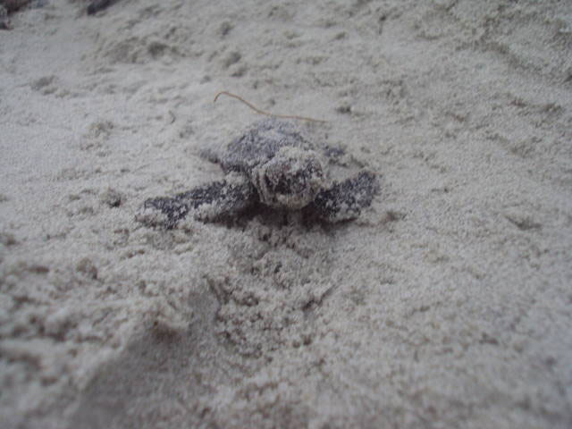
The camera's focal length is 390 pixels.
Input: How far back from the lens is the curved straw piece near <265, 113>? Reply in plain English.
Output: From the lens, the curved straw piece near <265, 113> is about 15.0 centimeters away.
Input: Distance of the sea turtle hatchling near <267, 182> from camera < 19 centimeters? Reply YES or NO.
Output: YES
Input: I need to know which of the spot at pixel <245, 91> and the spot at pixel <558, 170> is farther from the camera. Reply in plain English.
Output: Of the spot at pixel <245, 91> and the spot at pixel <558, 170>, the more remote from the camera is the spot at pixel <245, 91>.
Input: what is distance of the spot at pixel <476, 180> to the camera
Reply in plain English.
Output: Relative to the camera, the spot at pixel <476, 180> sits at a depth of 11.1 centimeters.
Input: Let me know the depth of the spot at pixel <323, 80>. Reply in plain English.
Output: The camera sees the spot at pixel <323, 80> at a depth of 15.9 centimeters.
